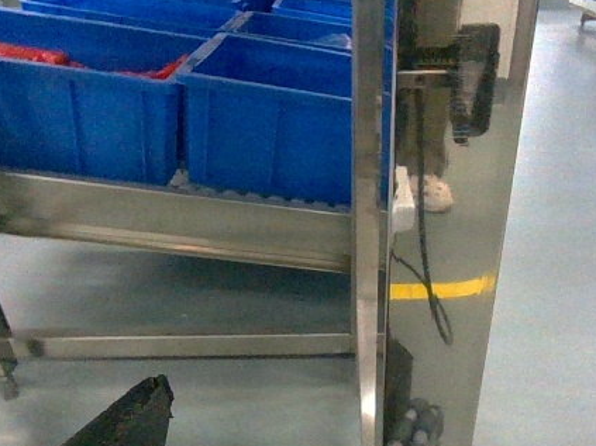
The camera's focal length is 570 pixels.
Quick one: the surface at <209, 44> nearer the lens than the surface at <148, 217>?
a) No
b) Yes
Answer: a
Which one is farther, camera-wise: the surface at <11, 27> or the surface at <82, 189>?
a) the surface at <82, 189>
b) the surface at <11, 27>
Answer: b
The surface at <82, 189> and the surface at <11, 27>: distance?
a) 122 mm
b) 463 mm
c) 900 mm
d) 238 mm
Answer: b
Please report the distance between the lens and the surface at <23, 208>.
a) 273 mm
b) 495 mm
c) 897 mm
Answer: c
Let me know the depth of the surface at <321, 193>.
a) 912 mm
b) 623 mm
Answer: a
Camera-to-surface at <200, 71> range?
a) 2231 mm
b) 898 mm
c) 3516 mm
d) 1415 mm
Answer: b
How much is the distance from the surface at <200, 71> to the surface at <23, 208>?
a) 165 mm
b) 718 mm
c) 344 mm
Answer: c
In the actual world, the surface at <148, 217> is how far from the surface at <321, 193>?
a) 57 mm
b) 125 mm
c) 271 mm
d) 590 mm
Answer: c
